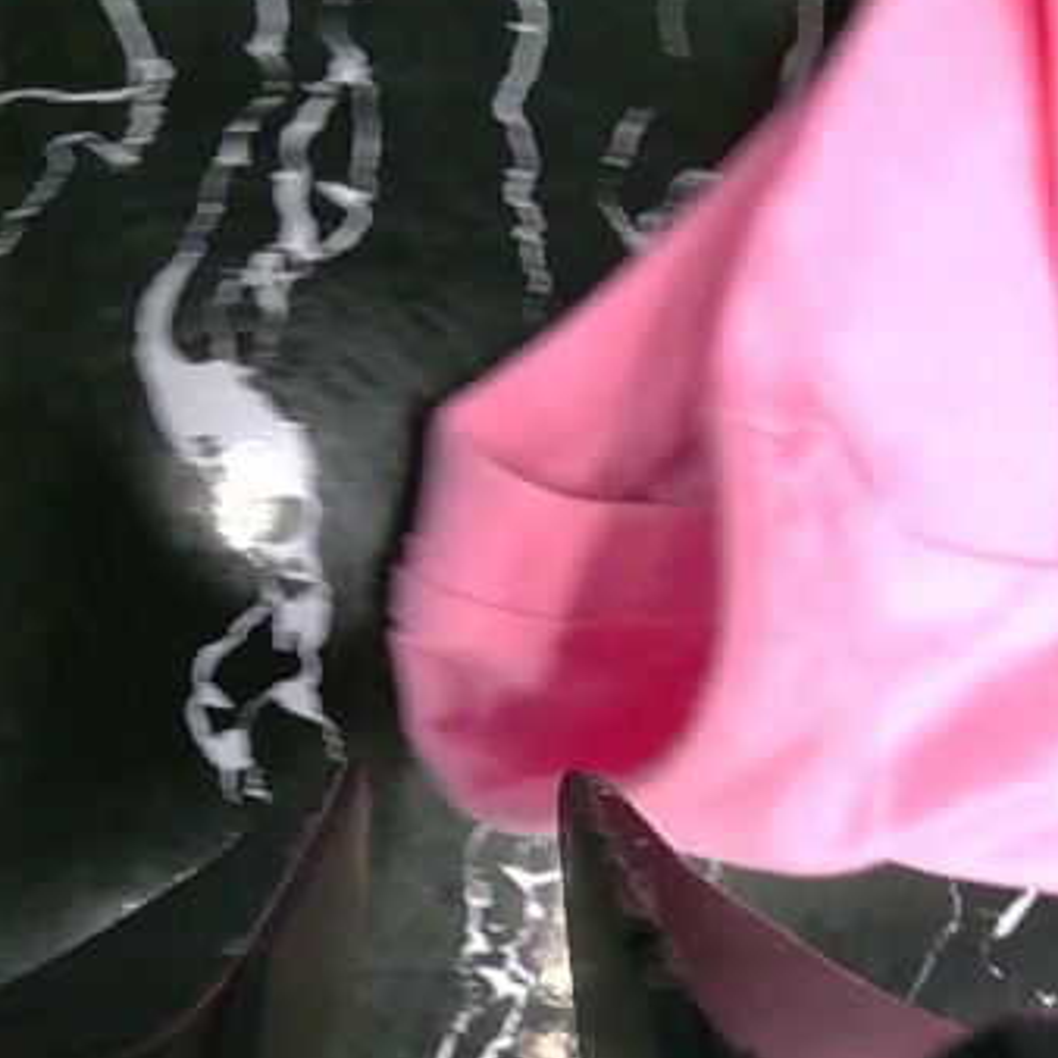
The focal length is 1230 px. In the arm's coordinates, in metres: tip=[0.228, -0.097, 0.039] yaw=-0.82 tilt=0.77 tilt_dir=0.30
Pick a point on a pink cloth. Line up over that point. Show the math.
Pink cloth: at (984, 508)
Where the gripper would land: (378, 736)
Gap right in the picture: about 0.090 m
Gap up in the picture: about 0.034 m
Picture right, in the arm's axes = (cos(yaw), sin(yaw)) = (cos(-0.82), sin(-0.82)) = (0.682, -0.731)
Picture up, in the arm's axes = (-sin(yaw), cos(yaw)) = (0.731, 0.682)
Move = gap right * picture right + gap up * picture up = 0.090 * (0.682, -0.731) + 0.034 * (0.731, 0.682) = (0.086, -0.043) m
New position = tip + move = (0.228, -0.097) + (0.086, -0.043) = (0.314, -0.140) m
Length of the move = sqrt(0.086^2 + (-0.043)^2) = 0.096 m
Lined up before moving (within 0.02 m)? 0.096 >= 0.02, so no
